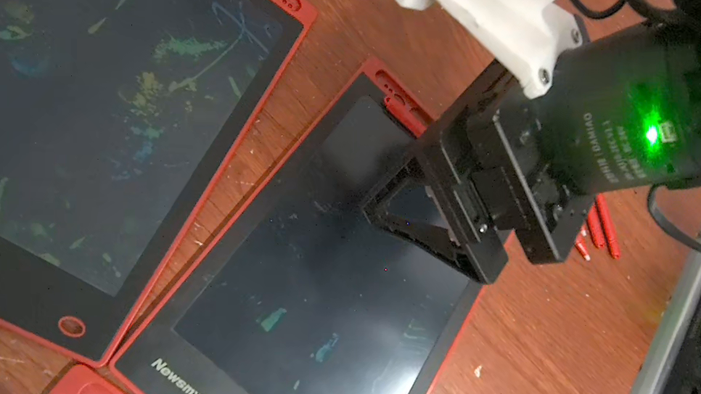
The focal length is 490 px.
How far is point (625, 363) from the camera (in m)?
0.341
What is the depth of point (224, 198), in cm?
25.8
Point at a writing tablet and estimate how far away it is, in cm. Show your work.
Pixel: (289, 350)
Opposite edges: (239, 213), (436, 372)
Apparent span = sqrt((436 - 239)^2 + (372 - 213)^2) = 253 px
Real span ≈ 13.8 cm
Depth = focal length * real span / apparent span = 490 * 13.8 / 253 = 26.7 cm
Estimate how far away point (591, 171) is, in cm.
19.0
